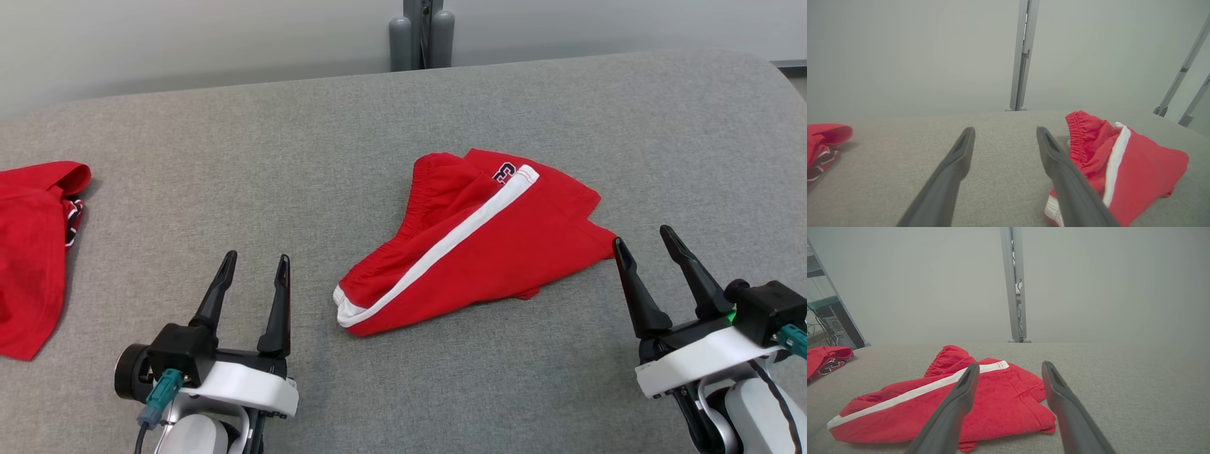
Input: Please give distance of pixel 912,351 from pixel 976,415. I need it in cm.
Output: around 37.0 centimeters
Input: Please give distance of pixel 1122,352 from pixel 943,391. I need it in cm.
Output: around 37.7 centimeters
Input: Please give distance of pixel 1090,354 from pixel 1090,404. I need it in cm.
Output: around 15.7 centimeters
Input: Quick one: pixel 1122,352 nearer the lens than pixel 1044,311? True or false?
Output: true
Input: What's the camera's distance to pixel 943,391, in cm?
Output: around 20.9 centimeters
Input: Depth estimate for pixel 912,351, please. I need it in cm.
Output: around 46.1 centimeters
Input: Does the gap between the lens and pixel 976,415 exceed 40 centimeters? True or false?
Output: false
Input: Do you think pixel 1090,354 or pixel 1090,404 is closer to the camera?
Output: pixel 1090,404
